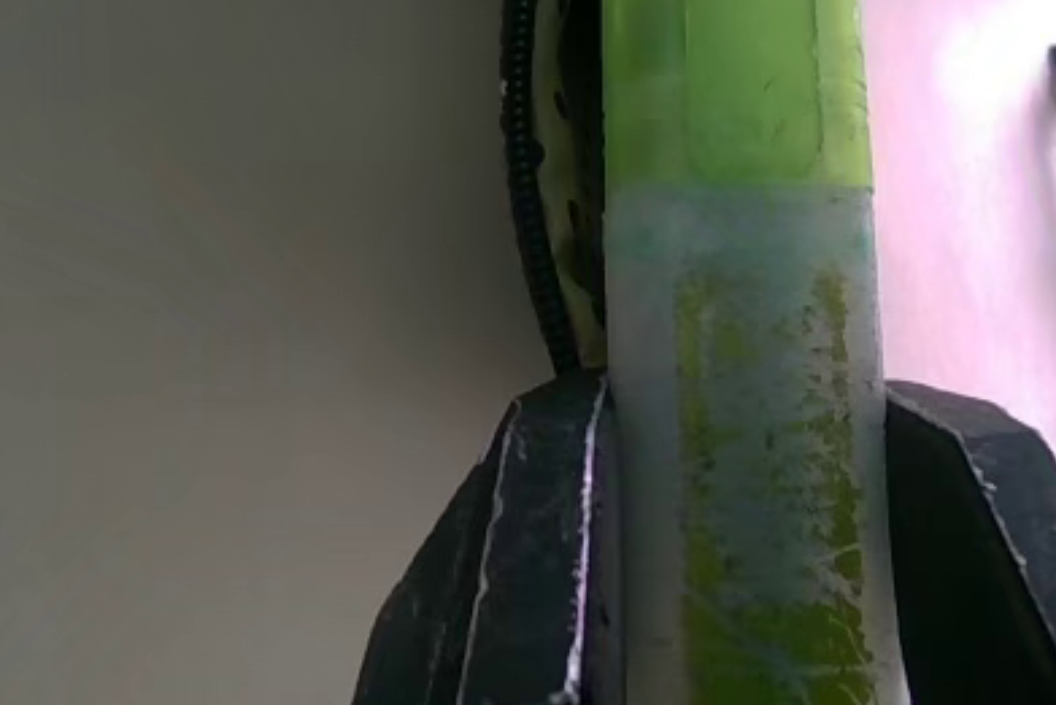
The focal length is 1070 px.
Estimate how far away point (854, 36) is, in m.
0.096
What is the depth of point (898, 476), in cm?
8.6
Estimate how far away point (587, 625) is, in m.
0.063
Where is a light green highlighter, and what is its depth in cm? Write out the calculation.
Position in the image: (738, 76)
Endpoints: (614, 406), (881, 394)
Apparent size = √((881 − 614)² + (406 − 394)²) = 267 px
Real size ≈ 2.2 cm
Distance from the camera = focal length × real size / apparent size = 1070 × 2.2 / 267 = 8.8 cm
